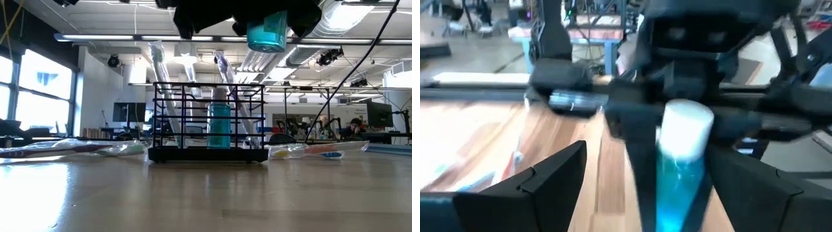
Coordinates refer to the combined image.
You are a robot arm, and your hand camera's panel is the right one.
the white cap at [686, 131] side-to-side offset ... right 1.7cm
